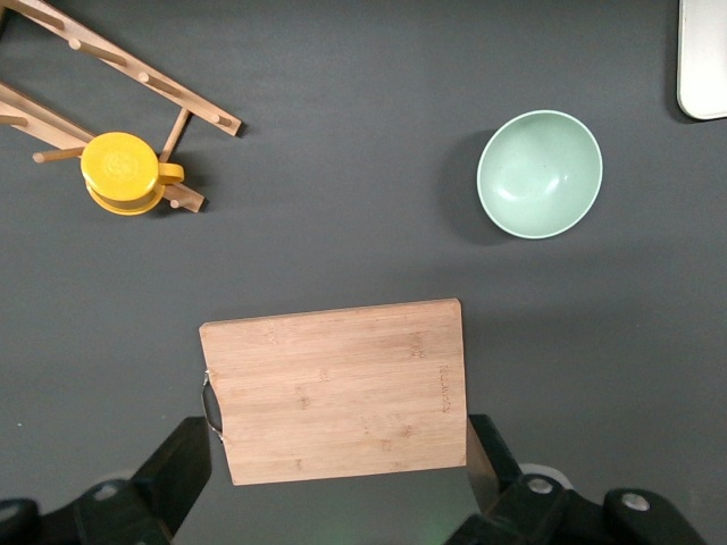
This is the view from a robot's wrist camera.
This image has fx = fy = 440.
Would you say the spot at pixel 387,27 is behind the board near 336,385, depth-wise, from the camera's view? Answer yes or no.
no

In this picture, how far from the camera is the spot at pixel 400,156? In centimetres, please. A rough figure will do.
~52 cm

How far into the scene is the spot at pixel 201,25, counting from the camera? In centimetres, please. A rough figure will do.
~48 cm

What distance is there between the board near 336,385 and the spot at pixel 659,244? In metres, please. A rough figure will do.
~0.44 m

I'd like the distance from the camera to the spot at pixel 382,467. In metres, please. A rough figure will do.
~0.61 m

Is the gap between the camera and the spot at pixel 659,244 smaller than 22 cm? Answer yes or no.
no

